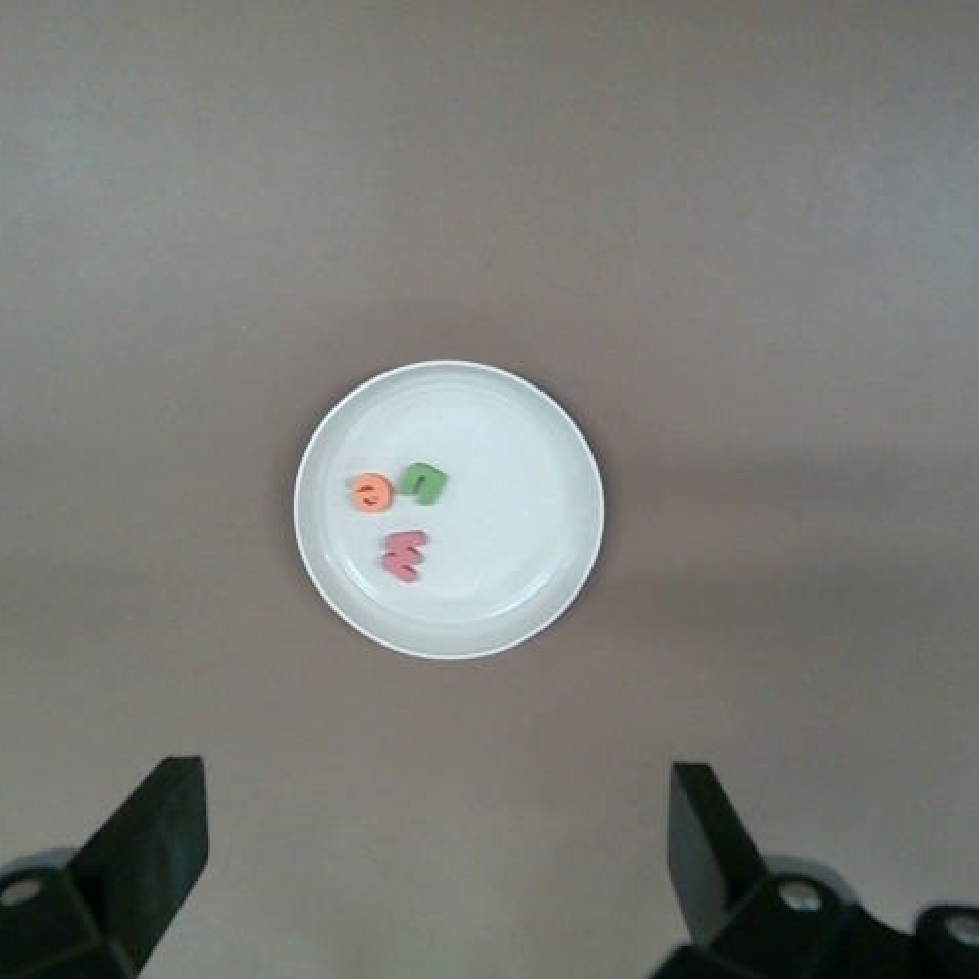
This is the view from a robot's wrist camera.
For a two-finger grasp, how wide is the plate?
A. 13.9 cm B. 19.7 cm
B

